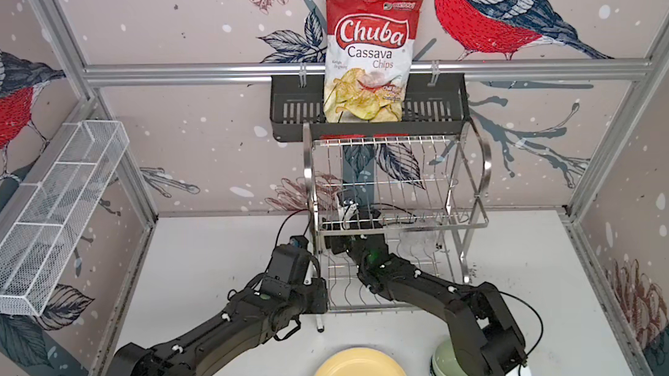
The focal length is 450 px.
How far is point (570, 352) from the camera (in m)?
0.965
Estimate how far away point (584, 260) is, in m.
1.149
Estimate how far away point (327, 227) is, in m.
0.978
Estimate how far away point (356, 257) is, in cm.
91.6
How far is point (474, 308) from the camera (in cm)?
70.8
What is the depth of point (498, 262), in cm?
112.8
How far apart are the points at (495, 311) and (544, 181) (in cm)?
68.3
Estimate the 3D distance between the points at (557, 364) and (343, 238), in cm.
52.5
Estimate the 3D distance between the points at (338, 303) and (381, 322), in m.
0.103
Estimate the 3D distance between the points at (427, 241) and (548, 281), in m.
0.316
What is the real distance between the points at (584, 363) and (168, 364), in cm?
85.2
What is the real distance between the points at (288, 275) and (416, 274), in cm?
23.2
